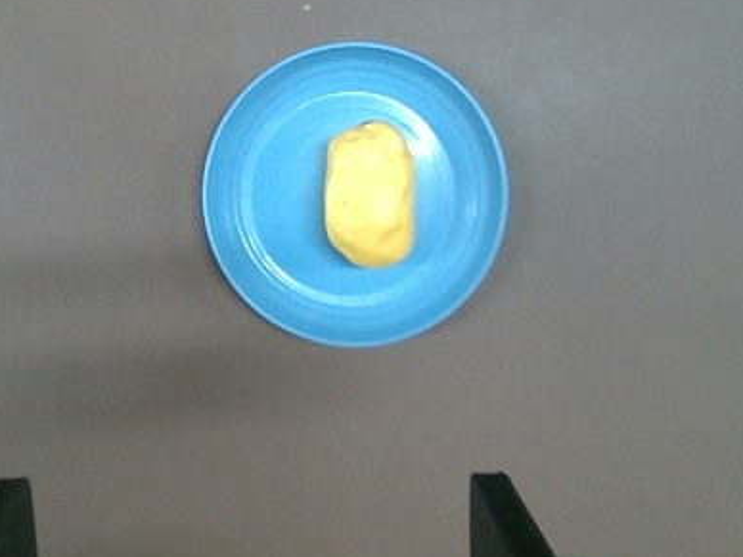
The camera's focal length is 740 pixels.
Q: How much distance separates the camera from the blue plate at pixel x=265, y=173, in centimeters? Leave out the unit.
A: 49.8
Q: How far above or below the gripper's pointing line is the blue plate at pixel x=265, y=173 in the wrist camera image, in centimeters? Leave out the unit. Positive means down.
A: -5.1
